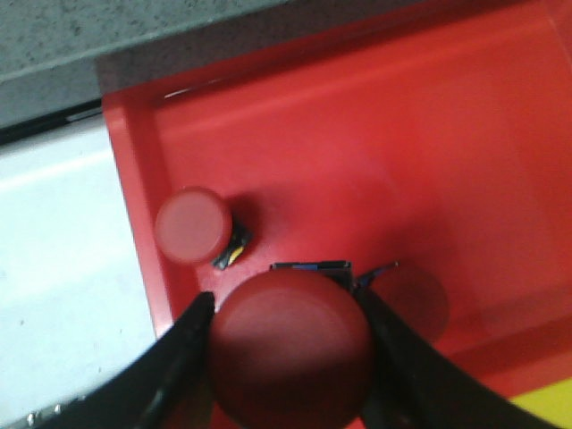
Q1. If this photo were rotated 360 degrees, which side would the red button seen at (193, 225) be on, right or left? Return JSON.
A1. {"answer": "left"}

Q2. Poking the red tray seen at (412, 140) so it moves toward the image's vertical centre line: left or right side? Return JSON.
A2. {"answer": "right"}

